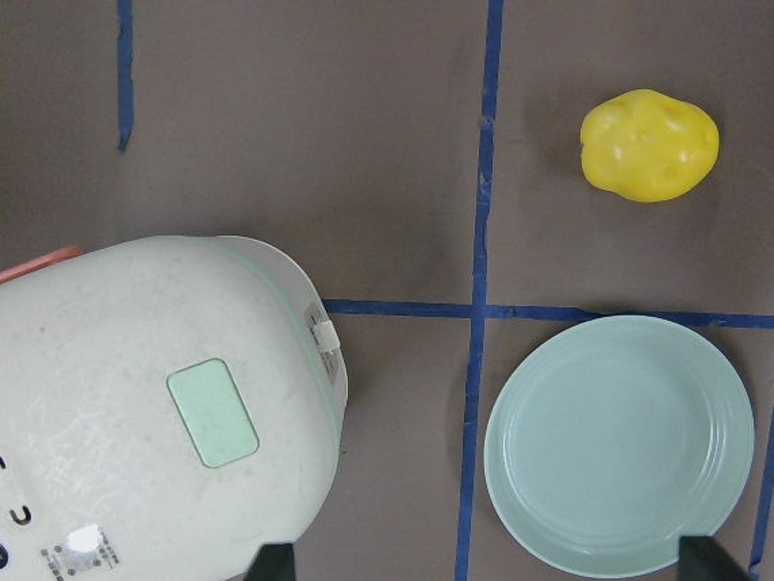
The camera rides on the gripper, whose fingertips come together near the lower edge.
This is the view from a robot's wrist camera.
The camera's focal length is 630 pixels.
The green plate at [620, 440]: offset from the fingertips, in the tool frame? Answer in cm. Right: 12.6 cm; down: 5.8 cm; forward: 30.9 cm
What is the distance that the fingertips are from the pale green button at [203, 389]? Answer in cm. ~15.6 cm
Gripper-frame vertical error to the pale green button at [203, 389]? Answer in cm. Up: 2.2 cm
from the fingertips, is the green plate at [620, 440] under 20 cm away No
